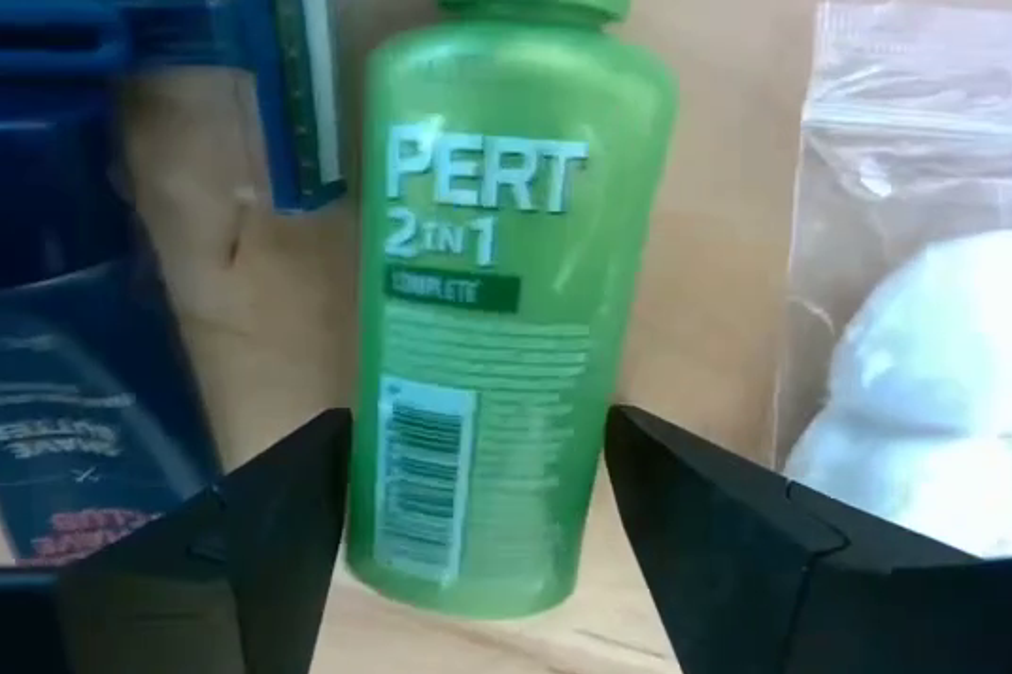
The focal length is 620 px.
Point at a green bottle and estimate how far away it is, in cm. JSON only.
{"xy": [493, 284], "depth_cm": 7.0}
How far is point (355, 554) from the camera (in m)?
0.088
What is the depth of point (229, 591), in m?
0.056
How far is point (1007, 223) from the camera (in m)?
0.089
